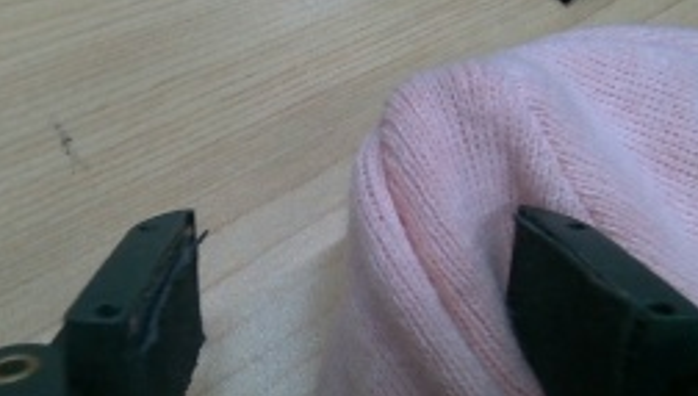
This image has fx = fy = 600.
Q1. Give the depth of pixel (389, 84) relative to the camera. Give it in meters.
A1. 0.170 m.

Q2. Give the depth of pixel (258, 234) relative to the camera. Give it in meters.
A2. 0.145 m.

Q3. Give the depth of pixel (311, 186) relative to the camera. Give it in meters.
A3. 0.153 m.

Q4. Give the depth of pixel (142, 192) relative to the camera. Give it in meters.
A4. 0.145 m.

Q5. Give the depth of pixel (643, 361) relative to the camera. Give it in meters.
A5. 0.072 m.

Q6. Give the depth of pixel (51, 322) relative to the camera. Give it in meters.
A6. 0.128 m.

